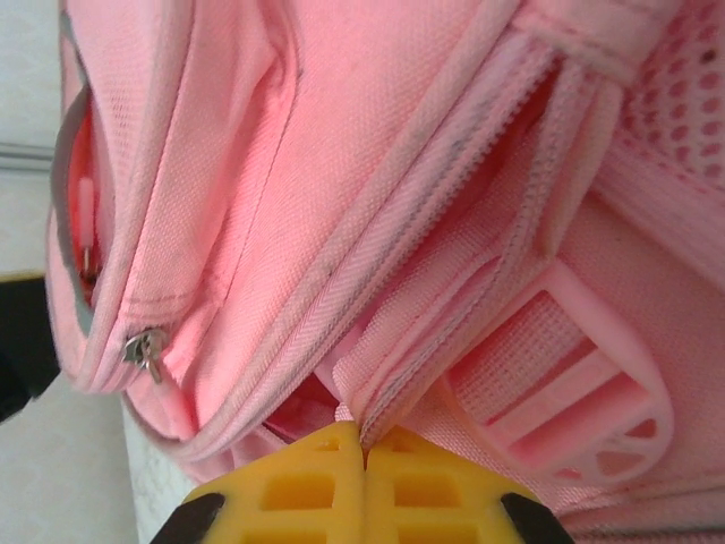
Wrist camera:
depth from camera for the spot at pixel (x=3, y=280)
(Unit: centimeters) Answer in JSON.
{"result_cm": 16.5}

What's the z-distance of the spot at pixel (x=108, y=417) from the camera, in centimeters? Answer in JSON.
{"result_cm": 64.8}

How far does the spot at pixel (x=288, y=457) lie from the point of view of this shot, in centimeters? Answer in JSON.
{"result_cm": 7.5}

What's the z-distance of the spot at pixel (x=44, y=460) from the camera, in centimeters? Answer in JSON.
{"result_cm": 59.4}

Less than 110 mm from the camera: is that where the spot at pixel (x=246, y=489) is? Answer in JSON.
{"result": true}

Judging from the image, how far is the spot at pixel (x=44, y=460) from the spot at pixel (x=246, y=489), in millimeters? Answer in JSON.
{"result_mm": 709}

